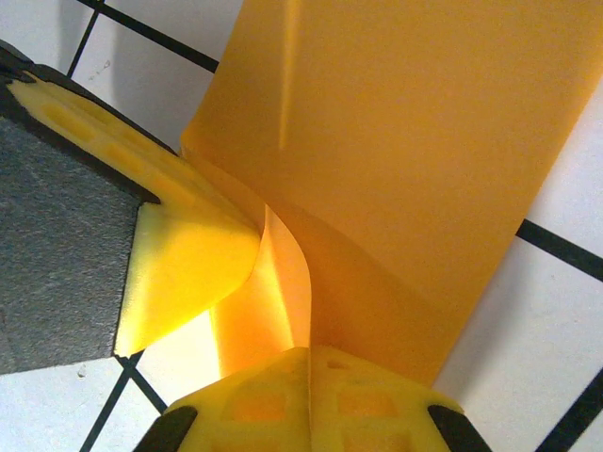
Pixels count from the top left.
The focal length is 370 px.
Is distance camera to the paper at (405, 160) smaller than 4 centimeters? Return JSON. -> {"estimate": false}
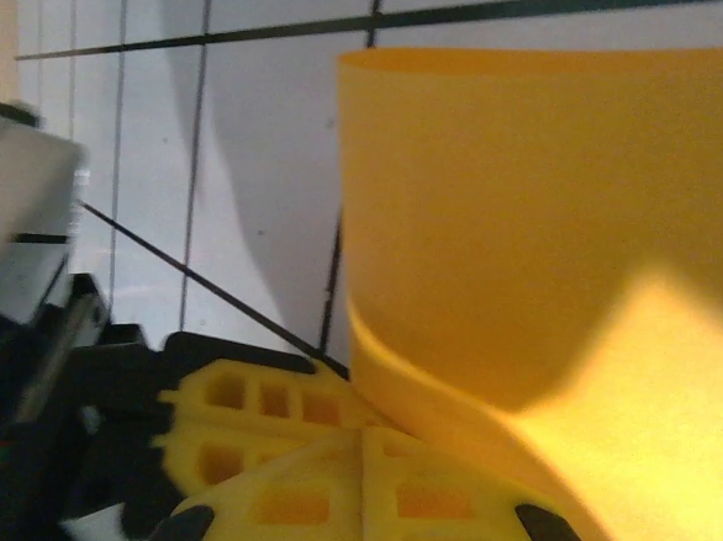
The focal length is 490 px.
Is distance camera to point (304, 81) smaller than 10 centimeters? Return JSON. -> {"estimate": false}
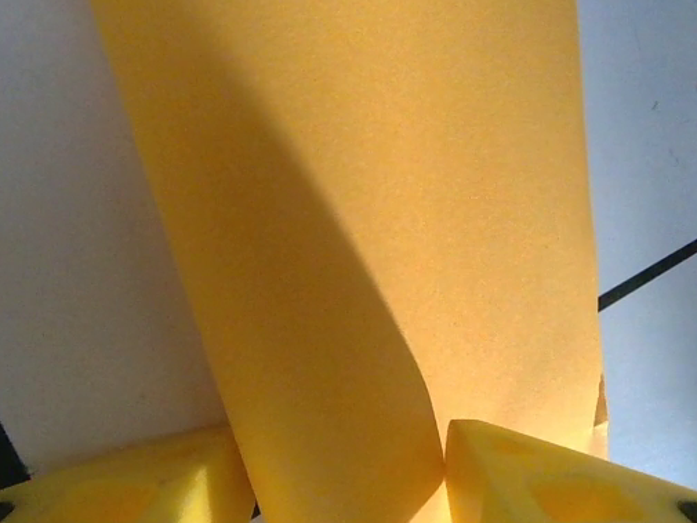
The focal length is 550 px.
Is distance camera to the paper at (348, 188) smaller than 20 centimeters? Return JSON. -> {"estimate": true}
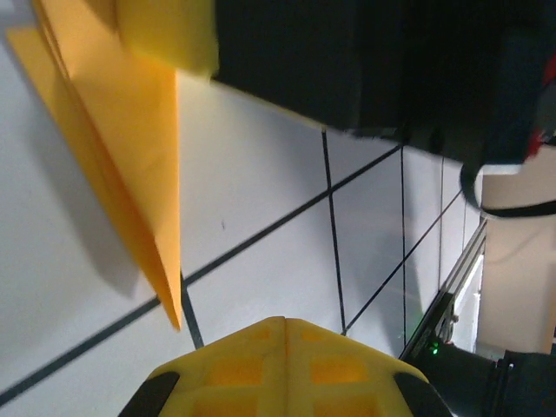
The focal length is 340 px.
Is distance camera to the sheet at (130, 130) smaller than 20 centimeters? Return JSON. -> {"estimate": true}
